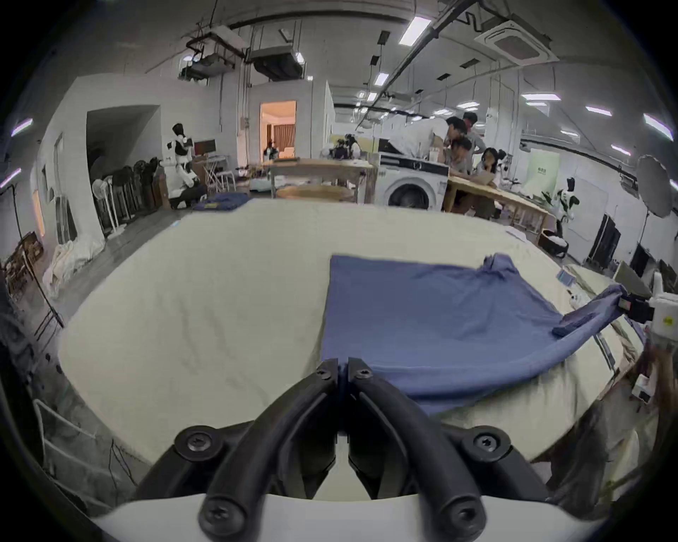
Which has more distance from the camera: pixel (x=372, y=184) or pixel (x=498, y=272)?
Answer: pixel (x=372, y=184)
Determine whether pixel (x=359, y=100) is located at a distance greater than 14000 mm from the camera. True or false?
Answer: false
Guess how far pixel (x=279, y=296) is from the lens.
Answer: 384 mm
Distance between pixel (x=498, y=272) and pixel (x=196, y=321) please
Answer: 749 mm
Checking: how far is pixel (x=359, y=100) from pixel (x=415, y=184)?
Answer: 7610 mm
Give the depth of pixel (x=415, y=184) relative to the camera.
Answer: 1392 mm
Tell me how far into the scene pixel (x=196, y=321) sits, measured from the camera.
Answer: 304 mm
